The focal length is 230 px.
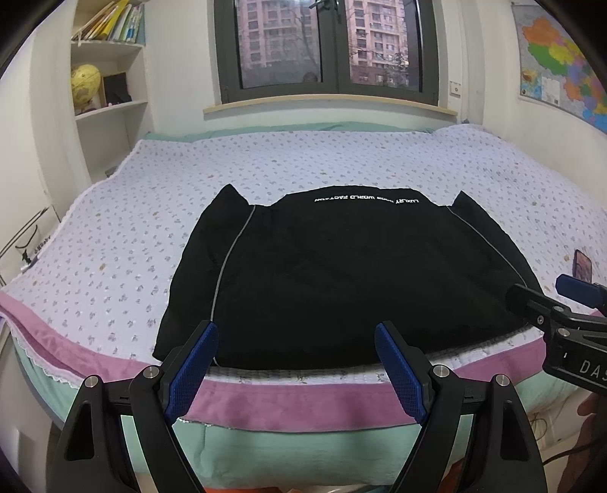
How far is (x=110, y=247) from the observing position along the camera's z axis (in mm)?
429

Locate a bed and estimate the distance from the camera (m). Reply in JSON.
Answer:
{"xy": [114, 266], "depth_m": 0.376}

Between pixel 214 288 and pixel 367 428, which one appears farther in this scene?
pixel 214 288

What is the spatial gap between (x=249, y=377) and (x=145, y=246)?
0.39 metres

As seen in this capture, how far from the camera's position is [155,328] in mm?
263

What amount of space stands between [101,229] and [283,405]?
667 millimetres

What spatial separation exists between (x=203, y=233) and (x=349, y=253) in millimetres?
198

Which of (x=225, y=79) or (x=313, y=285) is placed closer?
(x=313, y=285)

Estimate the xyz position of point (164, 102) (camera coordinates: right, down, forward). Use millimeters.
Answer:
(-748, -861, 908)

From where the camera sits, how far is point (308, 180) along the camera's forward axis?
643mm

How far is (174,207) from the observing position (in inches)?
21.69

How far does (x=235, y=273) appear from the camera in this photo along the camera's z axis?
9.85 inches

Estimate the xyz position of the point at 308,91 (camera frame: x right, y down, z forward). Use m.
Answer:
(0.045, -0.893, 1.015)

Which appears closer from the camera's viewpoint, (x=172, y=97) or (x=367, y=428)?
(x=367, y=428)

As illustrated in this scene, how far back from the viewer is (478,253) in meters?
0.28

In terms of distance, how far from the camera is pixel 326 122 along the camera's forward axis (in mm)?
1043

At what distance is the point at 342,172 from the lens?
68.4 cm

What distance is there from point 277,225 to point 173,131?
116.5cm
